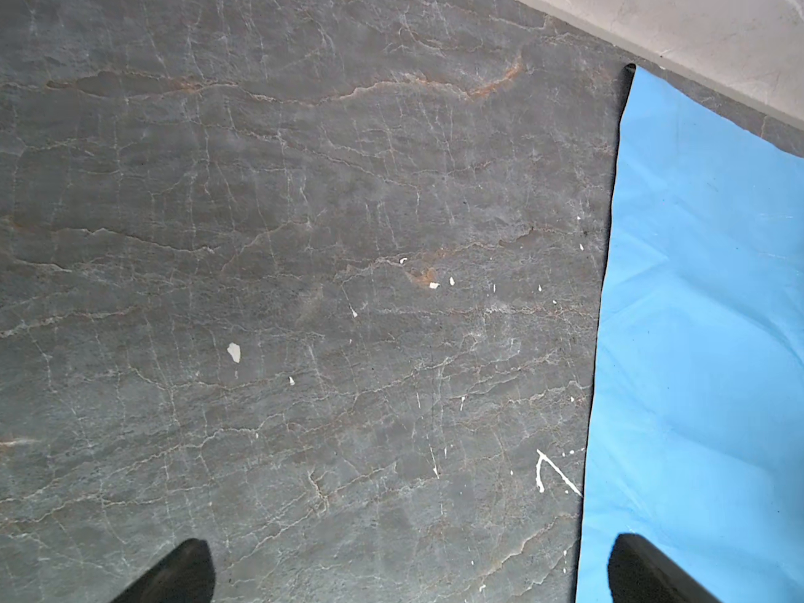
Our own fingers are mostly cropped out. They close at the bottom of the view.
[INFO] fingers to the paper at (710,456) forward along the tool axis: 0.19 m
[INFO] the paper L/R of the fingertips: right
